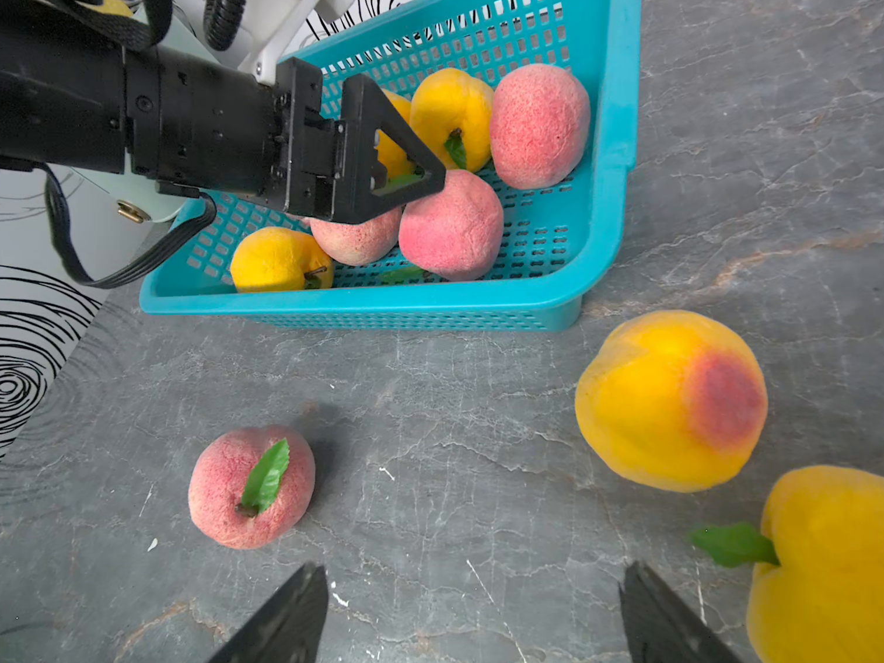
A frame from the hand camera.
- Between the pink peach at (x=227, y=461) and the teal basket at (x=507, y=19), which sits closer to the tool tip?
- Of the teal basket at (x=507, y=19) and the pink peach at (x=227, y=461), the fingertips are closer to the pink peach.
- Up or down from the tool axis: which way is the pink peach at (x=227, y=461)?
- To aim directly at the pink peach at (x=227, y=461), the end effector must shift, in its own frame, down.
